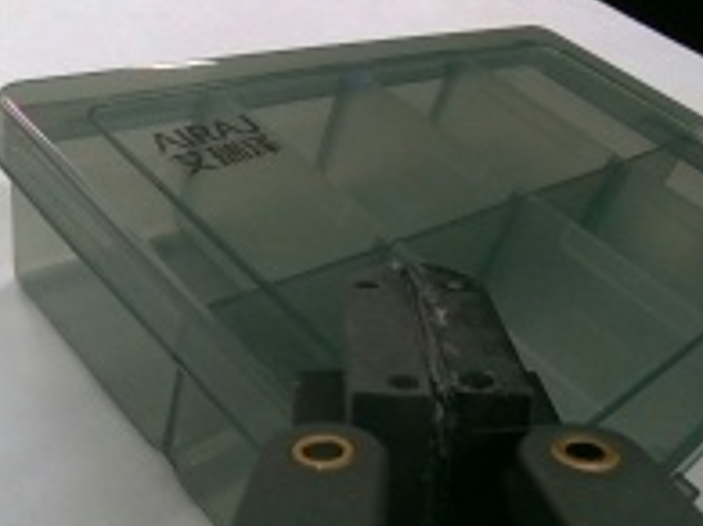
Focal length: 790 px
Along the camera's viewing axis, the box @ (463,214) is 177 millimeters out.
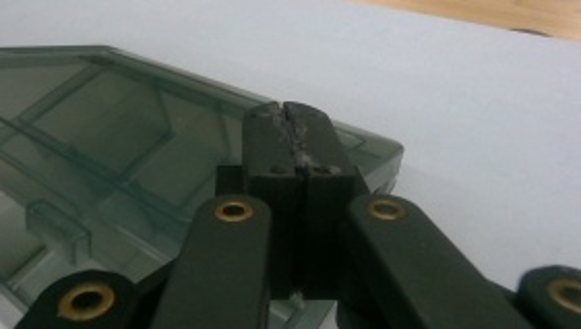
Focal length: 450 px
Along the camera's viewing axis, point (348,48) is 328 millimeters out.
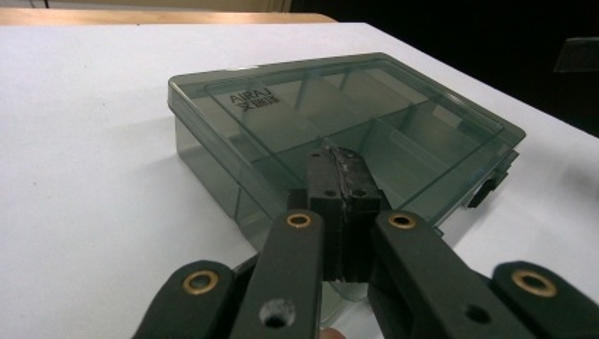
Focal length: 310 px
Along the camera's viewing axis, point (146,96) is 216 millimeters out.
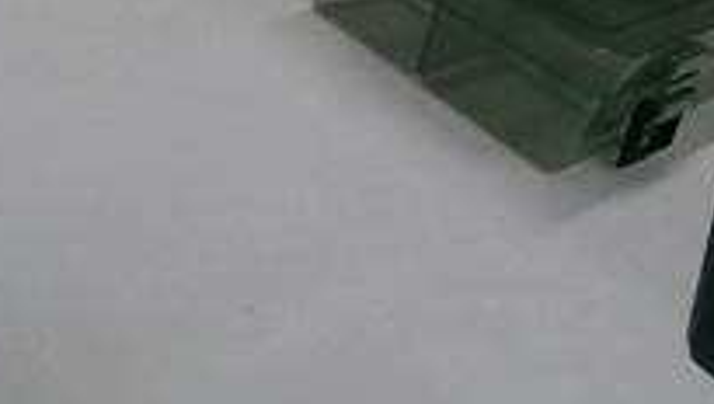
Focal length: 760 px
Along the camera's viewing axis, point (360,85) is 280 millimeters out.
